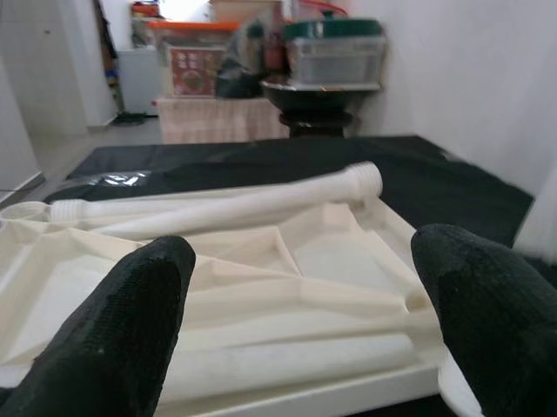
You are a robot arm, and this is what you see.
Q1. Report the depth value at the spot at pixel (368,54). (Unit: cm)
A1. 105.4 cm

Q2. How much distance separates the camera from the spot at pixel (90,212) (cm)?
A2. 43.6 cm

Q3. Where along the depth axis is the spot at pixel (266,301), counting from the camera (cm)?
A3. 30.7 cm

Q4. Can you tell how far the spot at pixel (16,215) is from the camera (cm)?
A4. 44.5 cm

